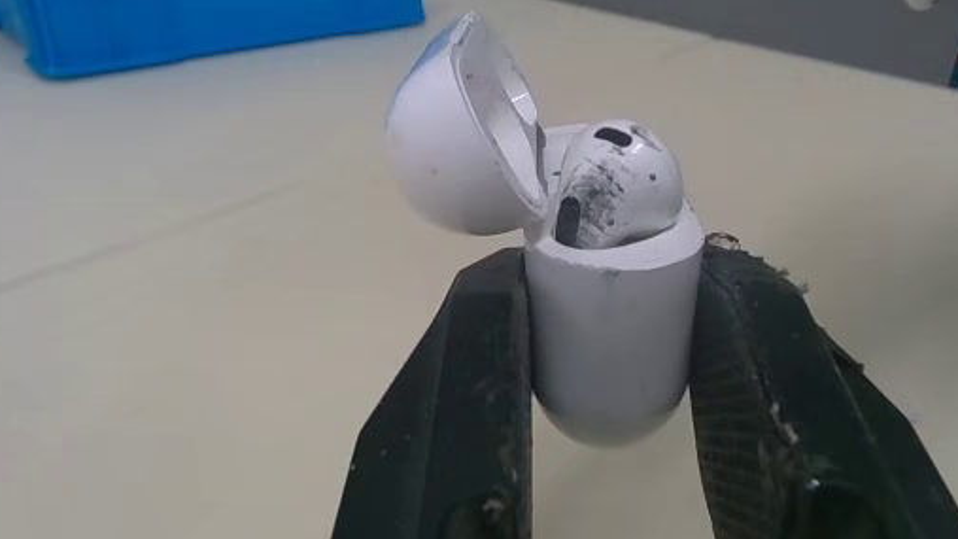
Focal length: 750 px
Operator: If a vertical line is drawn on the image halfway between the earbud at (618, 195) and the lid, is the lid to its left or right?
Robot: Left
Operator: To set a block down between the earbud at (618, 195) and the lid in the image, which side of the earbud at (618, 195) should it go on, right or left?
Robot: Left
